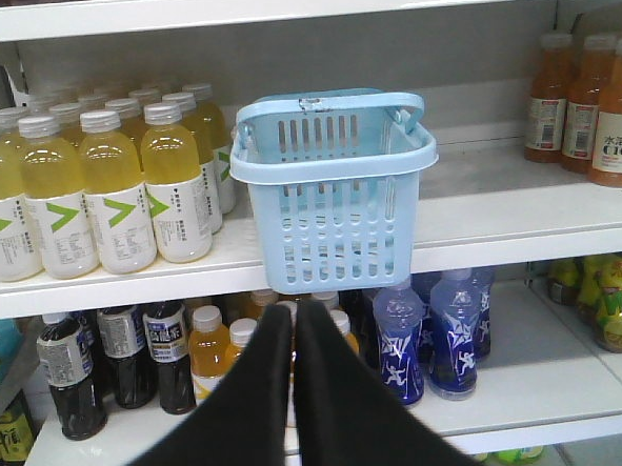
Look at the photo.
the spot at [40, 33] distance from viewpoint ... 48 cm.
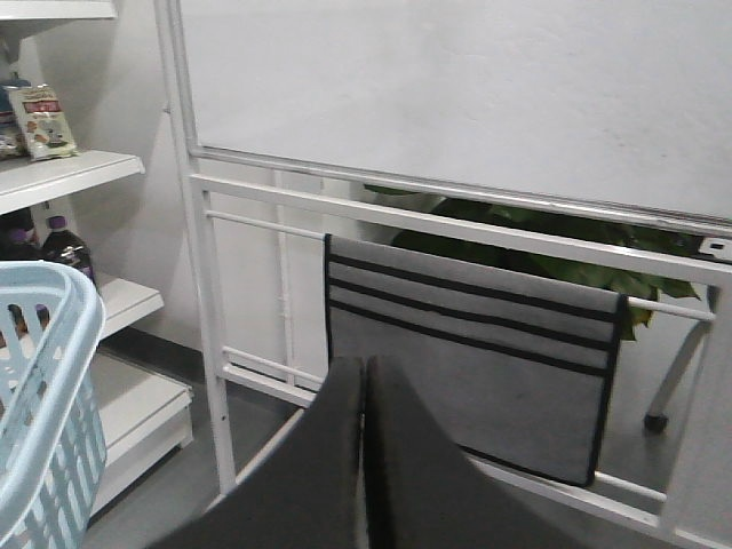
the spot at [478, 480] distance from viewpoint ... 7 cm.
